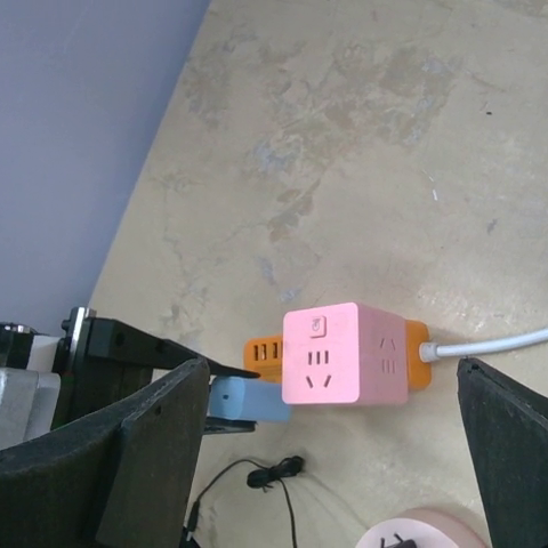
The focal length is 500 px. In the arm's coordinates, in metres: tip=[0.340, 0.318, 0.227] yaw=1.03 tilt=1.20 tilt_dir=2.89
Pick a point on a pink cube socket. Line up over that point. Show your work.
Pink cube socket: at (346, 364)
Where the gripper would land: (535, 400)
Offset right in the image: about -0.079 m
Offset up in the image: about 0.019 m
Image right, in the arm's axes = (cos(yaw), sin(yaw)) = (cos(1.03), sin(1.03)) = (0.515, 0.857)
Image up, in the arm's axes = (-sin(yaw), cos(yaw)) = (-0.857, 0.515)
Move = offset right * image right + offset up * image up = -0.079 * (0.515, 0.857) + 0.019 * (-0.857, 0.515) = (-0.057, -0.058) m
Target = tip + move = (0.340, 0.318) + (-0.057, -0.058) = (0.283, 0.260) m
Distance to move = sqrt((-0.057)^2 + (-0.058)^2) = 0.081 m
Lined up to begin with (within 0.02 m)? 0.081 >= 0.02, so no
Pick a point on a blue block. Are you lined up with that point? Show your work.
Blue block: at (244, 399)
Where the gripper would land: (535, 400)
Offset right in the image: about -0.155 m
Offset up in the image: about 0.002 m
Image right, in the arm's axes = (cos(yaw), sin(yaw)) = (cos(1.03), sin(1.03)) = (0.515, 0.857)
Image up, in the arm's axes = (-sin(yaw), cos(yaw)) = (-0.857, 0.515)
Move = offset right * image right + offset up * image up = -0.155 * (0.515, 0.857) + 0.002 * (-0.857, 0.515) = (-0.082, -0.132) m
Target = tip + move = (0.340, 0.318) + (-0.082, -0.132) = (0.258, 0.186) m
Distance to move = sqrt((-0.082)^2 + (-0.132)^2) = 0.155 m
Lined up (within 0.02 m)? 0.155 >= 0.02, so no
